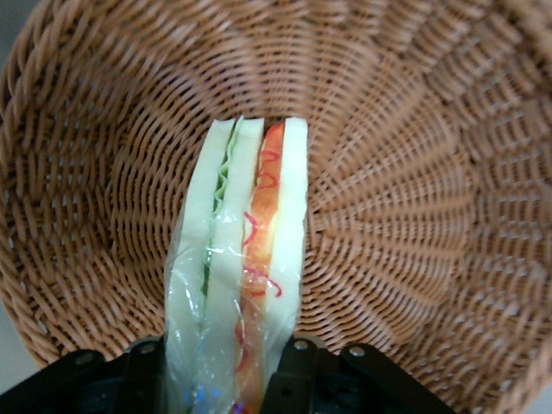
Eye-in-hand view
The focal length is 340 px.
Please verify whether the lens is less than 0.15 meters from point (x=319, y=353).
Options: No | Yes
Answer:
Yes
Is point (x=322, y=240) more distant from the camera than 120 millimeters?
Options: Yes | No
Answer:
Yes
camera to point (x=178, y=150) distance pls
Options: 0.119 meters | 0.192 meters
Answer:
0.192 meters
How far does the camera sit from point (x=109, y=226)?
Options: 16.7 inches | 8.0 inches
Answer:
8.0 inches
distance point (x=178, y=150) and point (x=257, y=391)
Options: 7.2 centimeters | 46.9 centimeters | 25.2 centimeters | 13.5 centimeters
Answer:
13.5 centimeters
